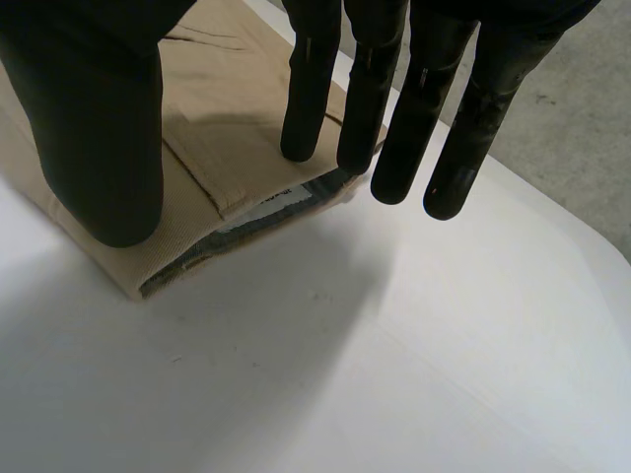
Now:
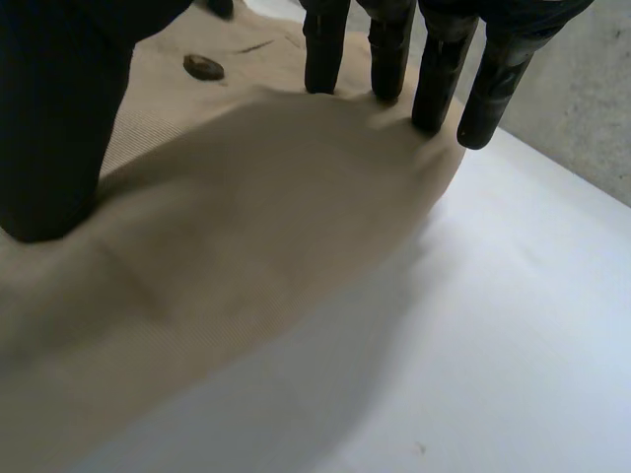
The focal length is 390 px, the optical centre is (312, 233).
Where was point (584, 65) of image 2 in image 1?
out of view
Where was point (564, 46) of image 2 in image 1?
out of view
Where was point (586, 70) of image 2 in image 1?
out of view
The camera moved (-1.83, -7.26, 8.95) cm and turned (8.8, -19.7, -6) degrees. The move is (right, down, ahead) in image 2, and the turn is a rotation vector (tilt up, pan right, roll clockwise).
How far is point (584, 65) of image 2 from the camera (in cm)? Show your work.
In image 1: out of view, so can't triangulate
Estimated depth ≈ 47.6 cm
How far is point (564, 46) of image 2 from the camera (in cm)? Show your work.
In image 1: out of view, so can't triangulate
Estimated depth ≈ 48.5 cm
